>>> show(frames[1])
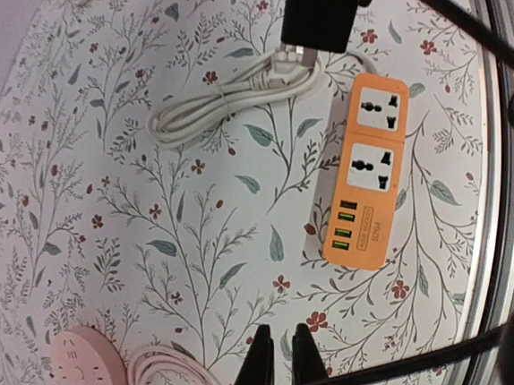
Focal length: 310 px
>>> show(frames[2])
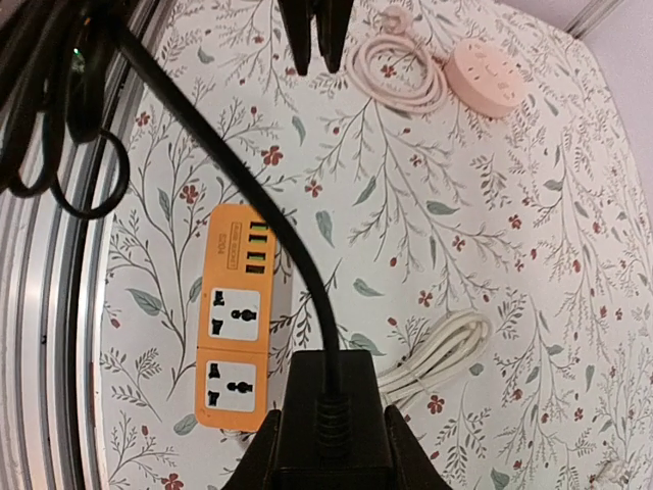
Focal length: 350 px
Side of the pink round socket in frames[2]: right.
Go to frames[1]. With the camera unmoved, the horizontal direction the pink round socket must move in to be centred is right.
